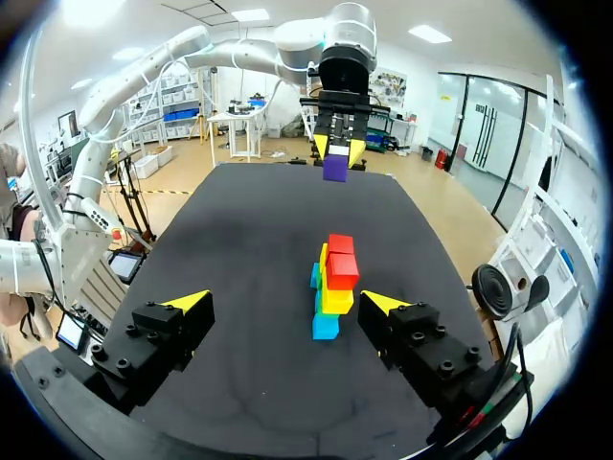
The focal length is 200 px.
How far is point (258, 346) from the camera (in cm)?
23.5
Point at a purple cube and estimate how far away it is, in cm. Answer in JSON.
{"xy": [335, 163], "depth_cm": 24.5}
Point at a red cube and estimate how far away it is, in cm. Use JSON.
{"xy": [341, 267], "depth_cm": 20.7}
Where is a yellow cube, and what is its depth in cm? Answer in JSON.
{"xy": [337, 302], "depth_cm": 20.8}
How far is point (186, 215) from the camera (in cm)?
45.4
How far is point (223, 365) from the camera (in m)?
0.206
